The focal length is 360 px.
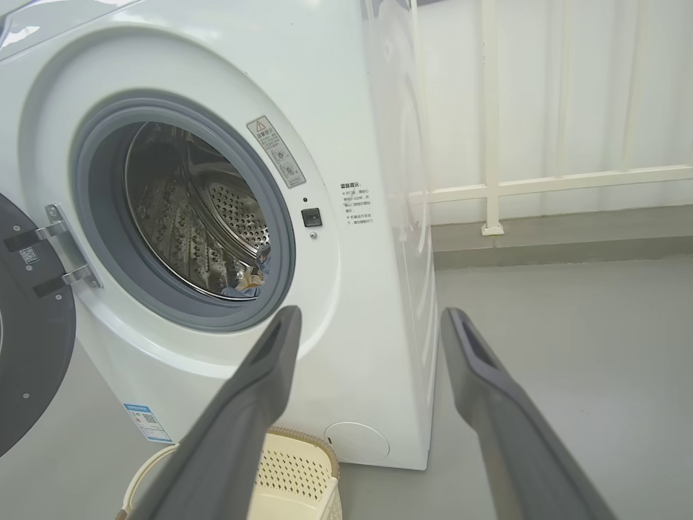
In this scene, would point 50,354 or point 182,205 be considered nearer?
point 50,354

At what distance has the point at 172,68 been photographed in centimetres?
36.5

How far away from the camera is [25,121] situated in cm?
43.1

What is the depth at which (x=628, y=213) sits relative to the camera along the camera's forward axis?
106.6 cm

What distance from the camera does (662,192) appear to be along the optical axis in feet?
3.403

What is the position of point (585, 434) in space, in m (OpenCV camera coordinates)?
(0.389, 0.284, 0.549)

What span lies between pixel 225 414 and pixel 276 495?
2.024 feet

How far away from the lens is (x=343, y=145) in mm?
345

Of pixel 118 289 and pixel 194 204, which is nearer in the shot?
pixel 118 289

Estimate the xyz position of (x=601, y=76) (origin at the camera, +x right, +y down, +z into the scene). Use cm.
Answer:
(69.7, -50.1, 91.3)

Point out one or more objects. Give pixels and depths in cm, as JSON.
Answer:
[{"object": "white railing", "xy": [491, 116], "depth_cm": 99.2}]

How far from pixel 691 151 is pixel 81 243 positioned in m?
1.447

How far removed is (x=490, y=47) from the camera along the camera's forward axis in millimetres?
922

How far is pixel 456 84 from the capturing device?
3.335 ft

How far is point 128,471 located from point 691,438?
0.977 m

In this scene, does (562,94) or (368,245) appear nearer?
(368,245)

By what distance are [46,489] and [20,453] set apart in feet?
0.619

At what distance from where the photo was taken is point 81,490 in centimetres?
66.2
